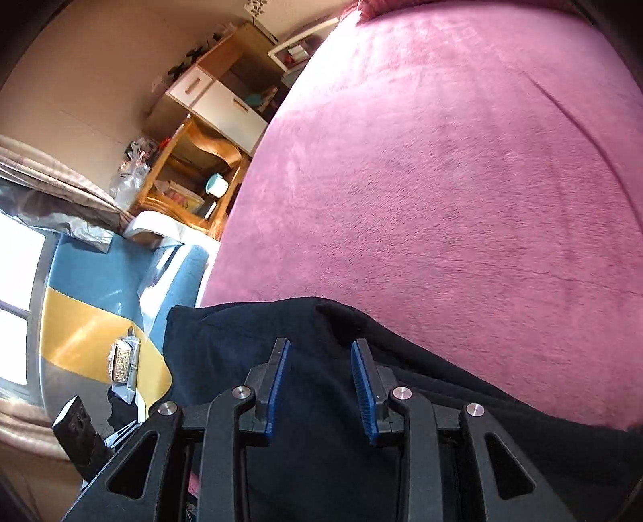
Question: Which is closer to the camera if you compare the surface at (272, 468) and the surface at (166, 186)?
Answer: the surface at (272, 468)

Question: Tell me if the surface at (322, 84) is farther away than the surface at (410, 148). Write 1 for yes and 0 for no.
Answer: 1

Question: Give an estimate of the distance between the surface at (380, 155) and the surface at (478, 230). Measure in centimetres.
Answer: 13.5cm

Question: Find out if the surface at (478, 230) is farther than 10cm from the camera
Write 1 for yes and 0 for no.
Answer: 1

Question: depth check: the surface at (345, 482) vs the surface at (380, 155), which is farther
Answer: the surface at (380, 155)

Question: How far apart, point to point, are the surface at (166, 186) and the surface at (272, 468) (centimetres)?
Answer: 133.7cm

